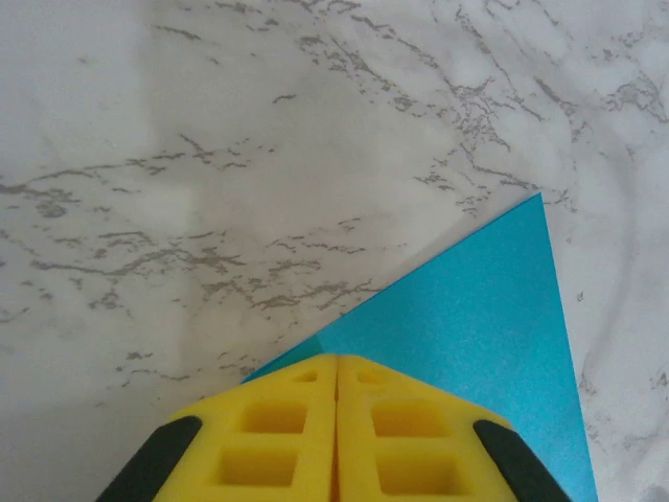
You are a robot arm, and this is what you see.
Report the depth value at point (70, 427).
Approximately 6.9 centimetres.

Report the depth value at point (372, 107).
Approximately 9.0 centimetres.

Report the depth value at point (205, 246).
Approximately 7.7 centimetres.

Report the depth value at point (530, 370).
Approximately 13.0 centimetres.

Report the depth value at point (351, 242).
Approximately 9.2 centimetres.

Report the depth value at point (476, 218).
Approximately 11.1 centimetres.

